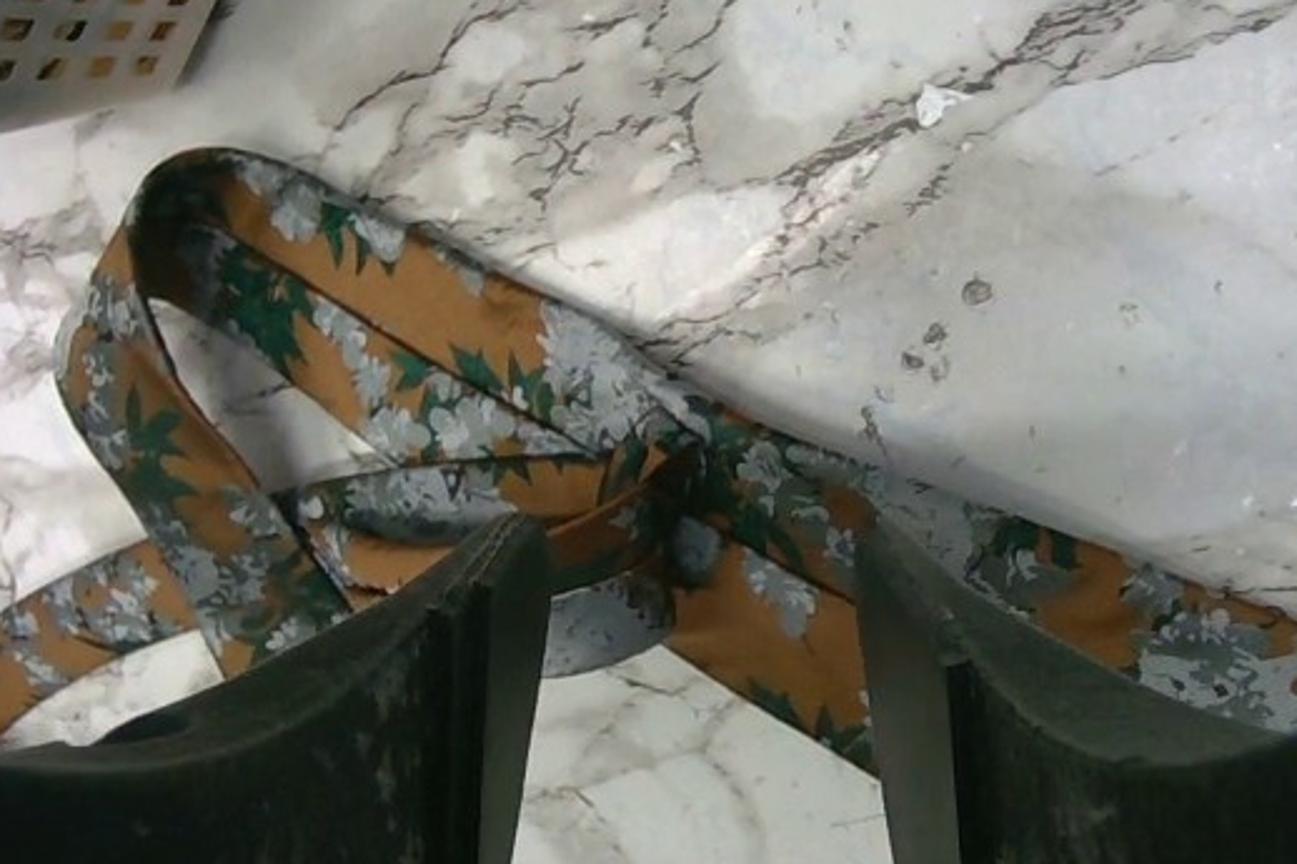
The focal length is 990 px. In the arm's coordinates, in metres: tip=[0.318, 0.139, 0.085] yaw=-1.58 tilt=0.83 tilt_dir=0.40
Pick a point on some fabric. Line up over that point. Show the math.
Fabric: at (702, 529)
Spot straight below the gripper: (815, 476)
Offset right in the image ≈ -0.028 m
Offset up in the image ≈ -0.015 m
Image right, in the arm's axes = (cos(yaw), sin(yaw)) = (cos(-1.58), sin(-1.58)) = (-0.009, -1.000)
Image up, in the arm's axes = (-sin(yaw), cos(yaw)) = (1.000, -0.009)
Move = offset right · image right + offset up · image up = -0.028 · (-0.009, -1.000) + (-0.015) · (1.000, -0.009) = (-0.015, 0.028) m
New position = tip + move = (0.318, 0.139) + (-0.015, 0.028) = (0.303, 0.167) m
Length of the move = √((-0.015)² + 0.028²) = 0.032 m
Already lined up (within 0.02 m)? 0.032 ≥ 0.02, so no
